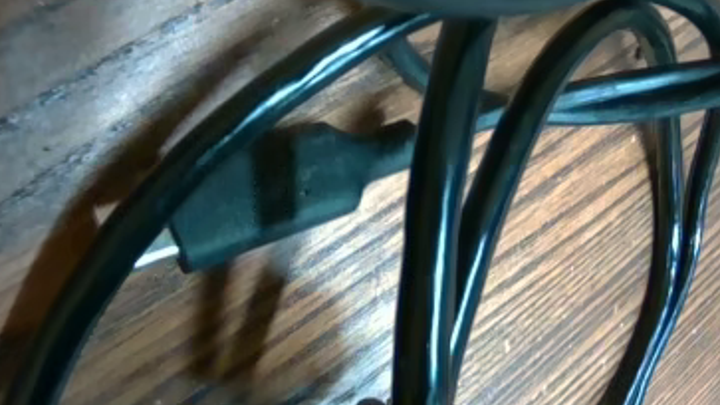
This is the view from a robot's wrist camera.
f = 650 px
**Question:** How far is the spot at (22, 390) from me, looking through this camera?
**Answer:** 74 mm

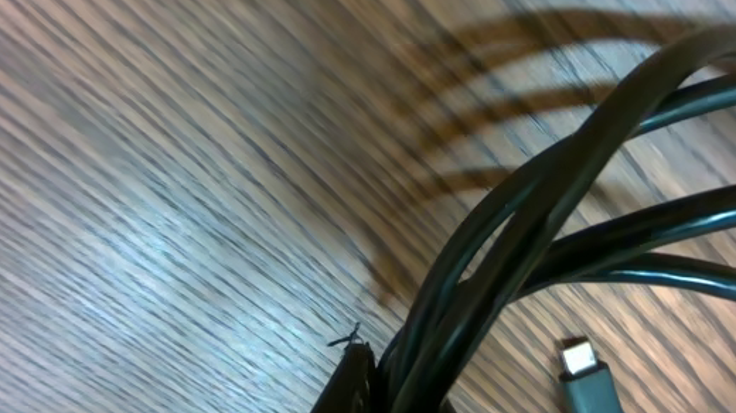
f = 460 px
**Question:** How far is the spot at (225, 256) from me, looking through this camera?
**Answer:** 110 mm

